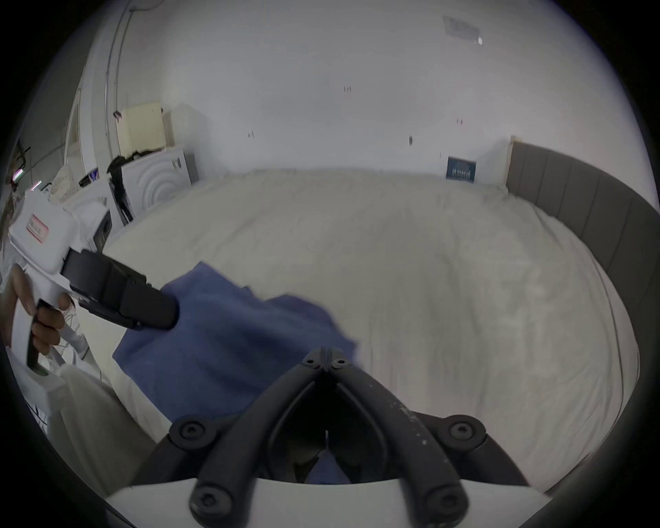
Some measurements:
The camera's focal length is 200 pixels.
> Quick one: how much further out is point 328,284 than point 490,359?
around 113 millimetres
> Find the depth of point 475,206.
around 479 millimetres
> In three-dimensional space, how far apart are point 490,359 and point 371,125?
around 1110 millimetres
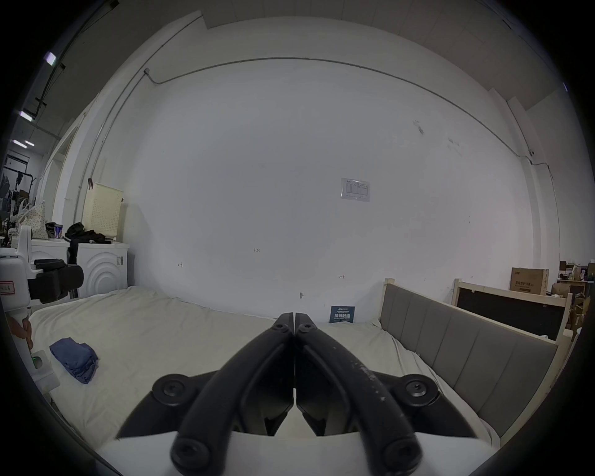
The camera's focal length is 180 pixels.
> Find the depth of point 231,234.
around 1219 millimetres
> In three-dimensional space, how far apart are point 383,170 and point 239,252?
around 1284 millimetres
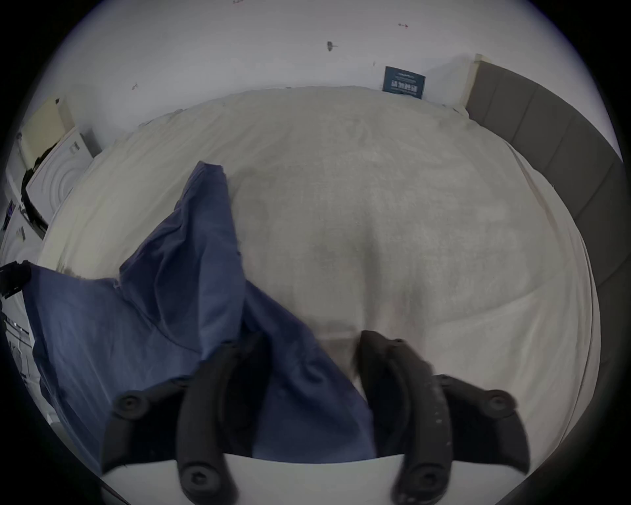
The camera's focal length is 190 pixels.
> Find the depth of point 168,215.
around 157 millimetres
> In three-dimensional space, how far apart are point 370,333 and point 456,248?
around 108 millimetres
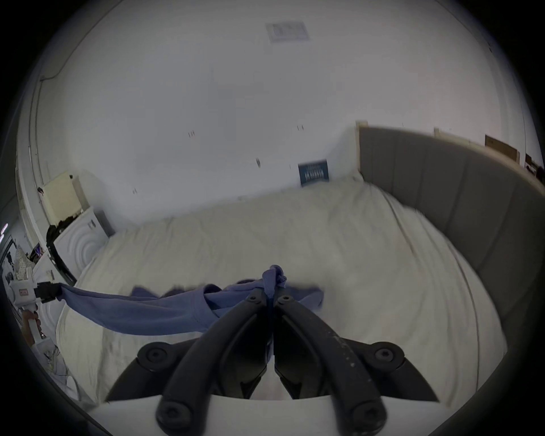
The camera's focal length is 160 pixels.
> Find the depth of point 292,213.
around 650 millimetres
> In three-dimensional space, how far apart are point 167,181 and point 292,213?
around 862 millimetres
